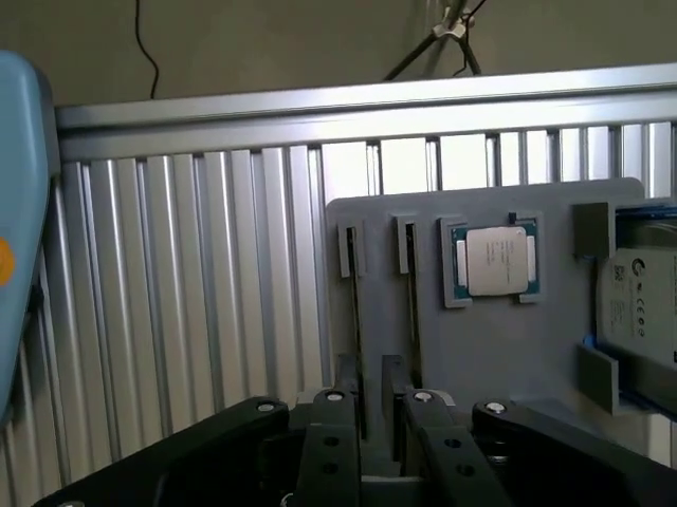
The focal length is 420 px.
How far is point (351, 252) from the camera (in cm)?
26.0
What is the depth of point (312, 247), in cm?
28.5
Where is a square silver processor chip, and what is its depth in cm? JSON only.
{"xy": [497, 250], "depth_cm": 25.9}
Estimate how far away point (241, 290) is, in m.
0.29
